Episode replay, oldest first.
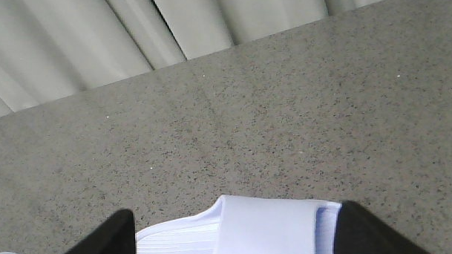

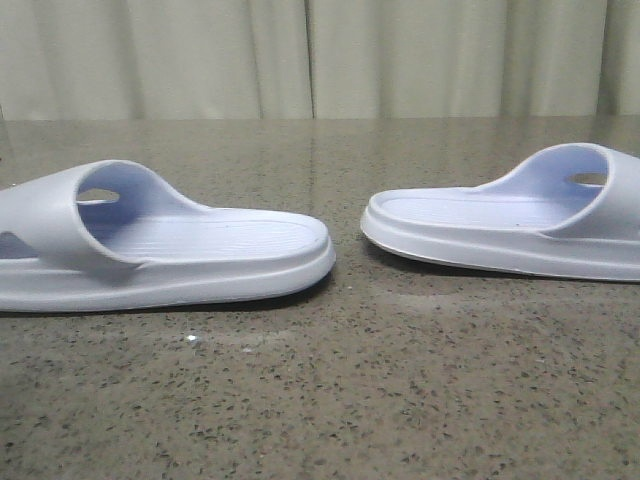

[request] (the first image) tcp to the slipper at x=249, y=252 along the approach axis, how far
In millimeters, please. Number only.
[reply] 123
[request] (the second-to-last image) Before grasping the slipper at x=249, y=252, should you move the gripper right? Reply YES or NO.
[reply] YES.
